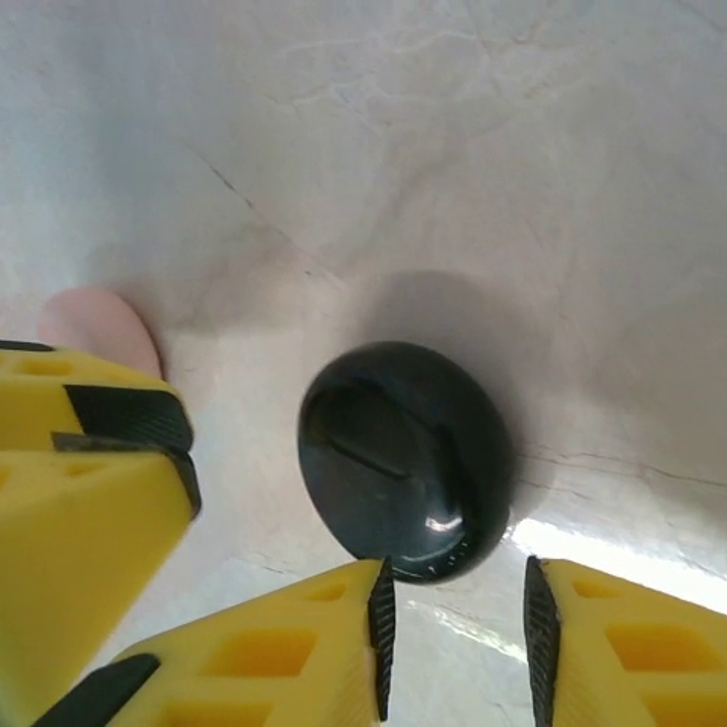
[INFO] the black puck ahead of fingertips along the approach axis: 0.7 inches
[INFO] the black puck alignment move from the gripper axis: left 0.3 inches; up 0.3 inches
